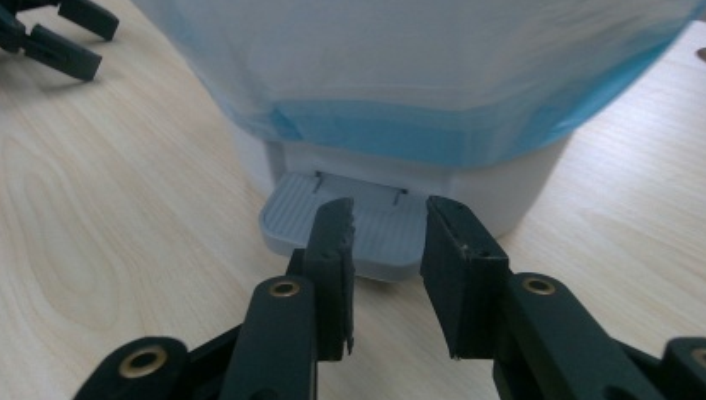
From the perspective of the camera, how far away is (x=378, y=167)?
14.7cm

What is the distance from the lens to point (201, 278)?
0.162m

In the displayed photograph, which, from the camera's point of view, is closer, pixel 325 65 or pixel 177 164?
pixel 325 65

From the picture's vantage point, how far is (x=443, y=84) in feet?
0.305

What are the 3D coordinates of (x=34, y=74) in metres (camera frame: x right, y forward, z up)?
(-0.250, 0.290, 0.099)

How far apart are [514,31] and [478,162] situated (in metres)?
0.045

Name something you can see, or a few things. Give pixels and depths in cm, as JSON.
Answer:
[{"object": "pedal", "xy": [378, 227], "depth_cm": 14.2}]

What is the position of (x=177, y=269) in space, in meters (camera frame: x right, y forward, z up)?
(-0.078, 0.165, -0.031)

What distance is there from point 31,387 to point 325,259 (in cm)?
13.6

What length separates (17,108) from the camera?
0.256 meters

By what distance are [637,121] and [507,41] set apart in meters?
0.220

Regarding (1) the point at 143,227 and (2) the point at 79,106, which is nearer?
(1) the point at 143,227

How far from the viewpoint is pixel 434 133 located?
4.34 inches

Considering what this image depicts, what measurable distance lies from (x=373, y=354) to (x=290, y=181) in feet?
0.256

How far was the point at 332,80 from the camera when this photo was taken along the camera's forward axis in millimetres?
101

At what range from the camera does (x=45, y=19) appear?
1.170 ft

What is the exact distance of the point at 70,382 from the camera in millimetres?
132

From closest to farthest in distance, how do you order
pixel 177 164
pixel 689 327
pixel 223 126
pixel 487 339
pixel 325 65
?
pixel 487 339 → pixel 325 65 → pixel 689 327 → pixel 177 164 → pixel 223 126
